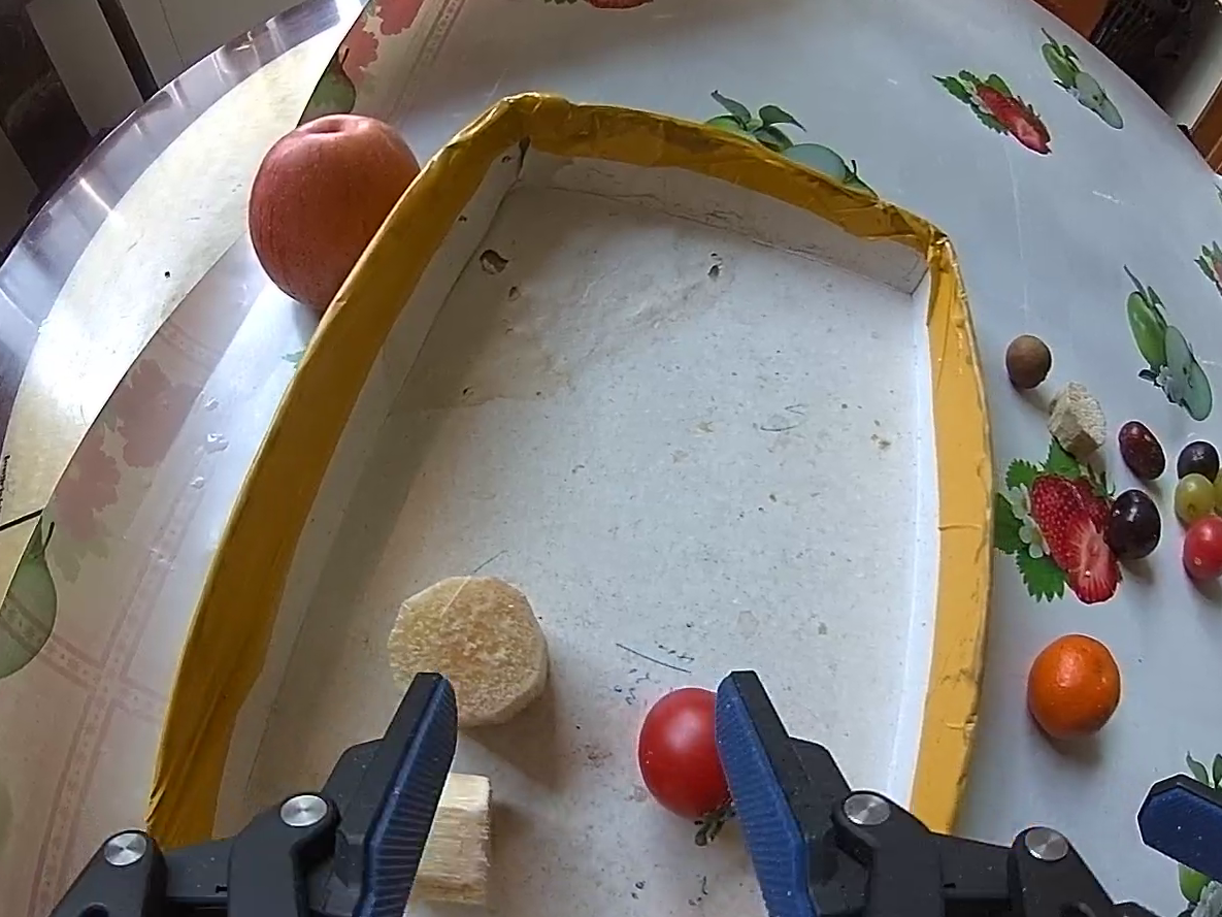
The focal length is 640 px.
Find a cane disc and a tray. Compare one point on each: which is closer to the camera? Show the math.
Cane disc: at (467, 637), depth ~ 14.8 cm
Tray: at (960, 509), depth ~ 17.0 cm
Depths: 14.8 < 17.0
Closer: cane disc
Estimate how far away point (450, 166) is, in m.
0.187
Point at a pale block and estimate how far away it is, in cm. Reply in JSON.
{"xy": [460, 841], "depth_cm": 12.8}
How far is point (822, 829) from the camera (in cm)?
7.2
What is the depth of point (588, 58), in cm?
25.7
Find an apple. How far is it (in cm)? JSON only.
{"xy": [333, 204], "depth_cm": 17.6}
